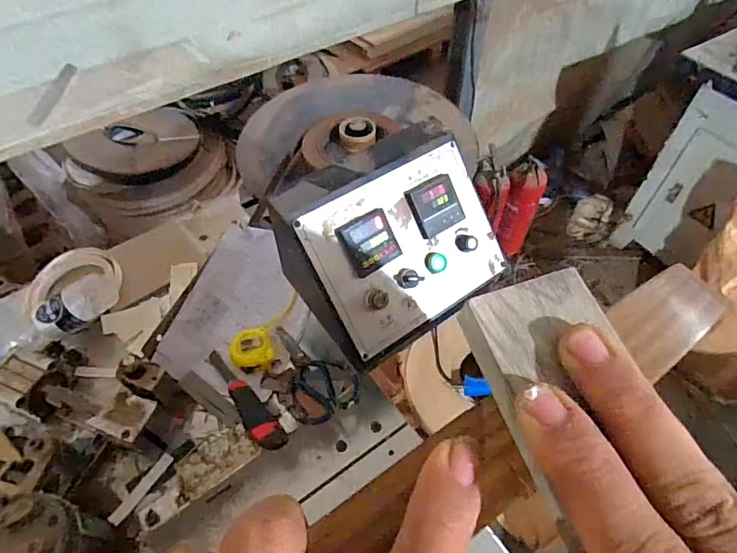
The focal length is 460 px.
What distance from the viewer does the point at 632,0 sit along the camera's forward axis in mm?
1612

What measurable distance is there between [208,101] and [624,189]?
1.783m

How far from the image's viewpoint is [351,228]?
60.6cm

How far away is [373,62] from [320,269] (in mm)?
2167

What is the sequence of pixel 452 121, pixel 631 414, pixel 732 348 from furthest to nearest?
pixel 732 348
pixel 452 121
pixel 631 414

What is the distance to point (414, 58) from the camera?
7.991ft

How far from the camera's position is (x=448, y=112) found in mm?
1173

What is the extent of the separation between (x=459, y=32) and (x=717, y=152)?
2.839ft

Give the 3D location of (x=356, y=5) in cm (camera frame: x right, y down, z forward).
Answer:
(-2.9, -63.5, 108.0)

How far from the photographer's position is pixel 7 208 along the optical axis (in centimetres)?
145.0

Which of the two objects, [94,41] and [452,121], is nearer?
[94,41]

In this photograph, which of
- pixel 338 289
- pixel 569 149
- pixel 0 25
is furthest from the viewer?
pixel 569 149

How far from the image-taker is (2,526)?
0.495 m

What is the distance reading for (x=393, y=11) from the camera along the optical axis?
1138 millimetres

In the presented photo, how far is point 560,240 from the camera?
2031mm

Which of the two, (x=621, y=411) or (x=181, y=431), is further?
(x=181, y=431)

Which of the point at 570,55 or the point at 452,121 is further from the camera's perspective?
the point at 570,55

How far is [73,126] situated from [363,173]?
2.156ft

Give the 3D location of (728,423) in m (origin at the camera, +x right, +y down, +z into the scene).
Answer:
(1.238, 0.505, 1.584)

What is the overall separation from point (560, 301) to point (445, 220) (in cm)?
50.5

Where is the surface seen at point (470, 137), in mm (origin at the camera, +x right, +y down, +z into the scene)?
(253, -347, 1148)

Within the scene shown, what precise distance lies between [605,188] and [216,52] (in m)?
1.833

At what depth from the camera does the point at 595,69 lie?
5.896ft
